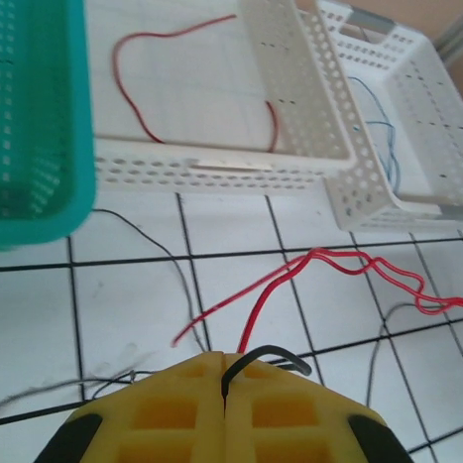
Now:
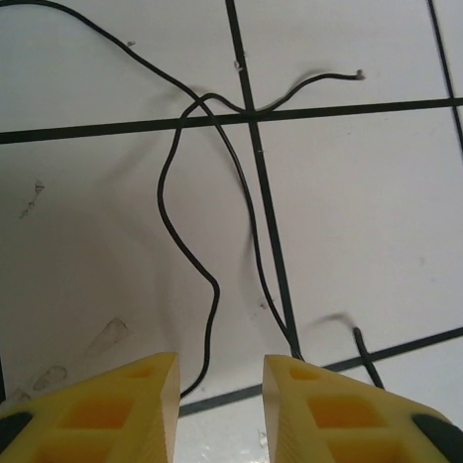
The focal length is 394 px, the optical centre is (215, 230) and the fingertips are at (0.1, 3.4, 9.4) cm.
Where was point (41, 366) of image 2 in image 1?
[99, 362]
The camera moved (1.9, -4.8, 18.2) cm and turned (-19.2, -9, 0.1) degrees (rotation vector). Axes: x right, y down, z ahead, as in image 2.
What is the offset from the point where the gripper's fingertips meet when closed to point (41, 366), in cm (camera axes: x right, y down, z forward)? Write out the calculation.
Same point in image 1: (99, 362)
Lens distortion: small
Corrected for the turn = (99, 362) rotated by (19.2, 9, -0.1) degrees = (169, 223)
Shift in y = 223 − 366 = -143 px
Pixels from centre = 223 − 230 = -7 px
Depth = (focal length × move down − pixels from centre × move ahead) ÷ shift = (394 × (-4.8) − (-7) × 18.2) ÷ (-143) = (-1891.2 − (-127.4)) ÷ (-143) = -1763.8 ÷ (-143) = 12.3 cm
Right of the camera = (x − centre x) × depth ÷ focal length = (41 − 215) × 12.3 ÷ 394 = -5.4 cm
Down from the camera = (y − centre y) × depth ÷ focal length = (366 − 230) × 12.3 ÷ 394 = 4.2 cm
From the fingertips = (right, down, depth) − fingertips = (-5.4, 4.2, 12.3) − (0.1, 3.4, 9.4) = (-5.5, 0.8, 2.9) cm
Would the fingertips close on that exact spot? no
